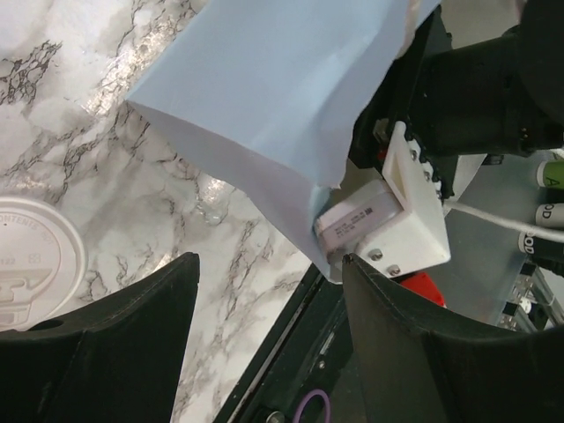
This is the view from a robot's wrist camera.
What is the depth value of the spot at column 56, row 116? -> Roughly 0.317 meters
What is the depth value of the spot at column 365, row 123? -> Roughly 0.178 meters
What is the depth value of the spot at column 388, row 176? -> Roughly 0.151 meters
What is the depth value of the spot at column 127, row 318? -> Roughly 0.081 meters
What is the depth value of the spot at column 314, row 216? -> Roughly 0.168 meters
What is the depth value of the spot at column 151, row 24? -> Roughly 0.352 meters
